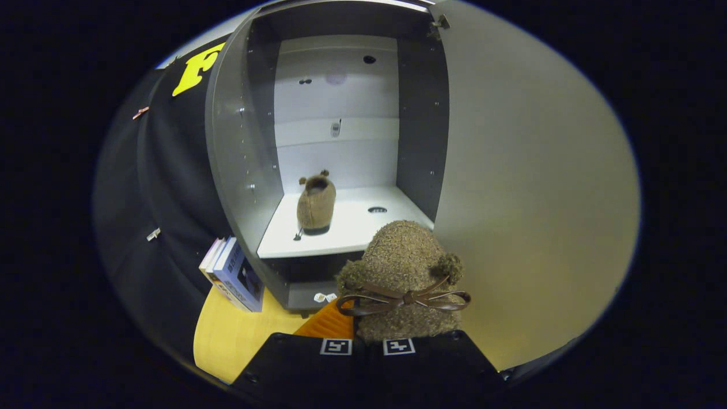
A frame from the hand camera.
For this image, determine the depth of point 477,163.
20.2 centimeters.
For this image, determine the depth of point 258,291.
43.3 centimeters.
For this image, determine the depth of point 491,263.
18.5 centimeters.
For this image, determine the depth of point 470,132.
19.8 centimeters.
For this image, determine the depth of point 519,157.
13.7 centimeters.
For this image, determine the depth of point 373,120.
47.3 centimeters.
